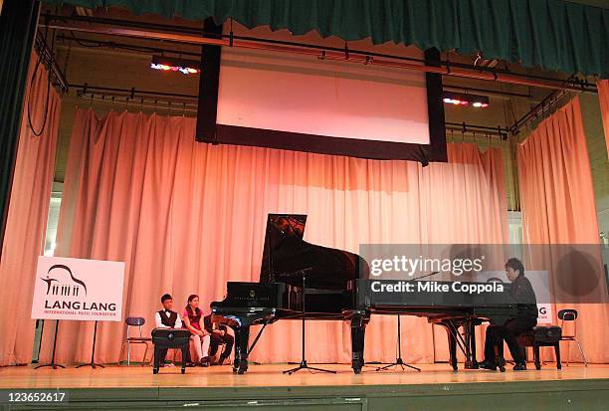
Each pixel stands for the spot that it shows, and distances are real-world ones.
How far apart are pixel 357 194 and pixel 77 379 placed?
584 centimetres

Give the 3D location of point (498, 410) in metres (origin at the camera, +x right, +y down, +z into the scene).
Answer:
(1.27, 1.34, 3.62)

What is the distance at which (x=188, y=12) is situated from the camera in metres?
5.28

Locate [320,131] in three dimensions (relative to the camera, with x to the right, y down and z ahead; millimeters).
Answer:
(190, -853, 6414)

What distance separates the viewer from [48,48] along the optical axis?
7598 millimetres

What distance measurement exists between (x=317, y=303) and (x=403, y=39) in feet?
9.54

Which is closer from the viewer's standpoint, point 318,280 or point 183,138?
point 318,280

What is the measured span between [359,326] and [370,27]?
303 centimetres

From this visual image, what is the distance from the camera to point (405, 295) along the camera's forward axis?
521cm

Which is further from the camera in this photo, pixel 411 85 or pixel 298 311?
pixel 411 85

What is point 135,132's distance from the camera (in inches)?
348

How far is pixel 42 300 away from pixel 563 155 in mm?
7623

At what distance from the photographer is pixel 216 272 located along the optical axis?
852cm

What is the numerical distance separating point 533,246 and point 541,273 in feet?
1.87

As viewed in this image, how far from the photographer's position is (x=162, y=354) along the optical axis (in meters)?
7.07

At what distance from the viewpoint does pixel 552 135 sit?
29.4ft

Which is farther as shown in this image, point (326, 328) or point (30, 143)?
point (326, 328)

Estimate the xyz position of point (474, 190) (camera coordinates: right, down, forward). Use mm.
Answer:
(3002, -264, 9797)

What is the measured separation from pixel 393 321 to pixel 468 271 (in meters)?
1.57

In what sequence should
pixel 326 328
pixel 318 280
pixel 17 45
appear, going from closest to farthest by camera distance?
pixel 17 45, pixel 318 280, pixel 326 328

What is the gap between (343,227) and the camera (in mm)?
9094

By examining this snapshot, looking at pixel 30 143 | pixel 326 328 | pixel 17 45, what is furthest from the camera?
pixel 326 328

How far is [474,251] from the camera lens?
944 centimetres
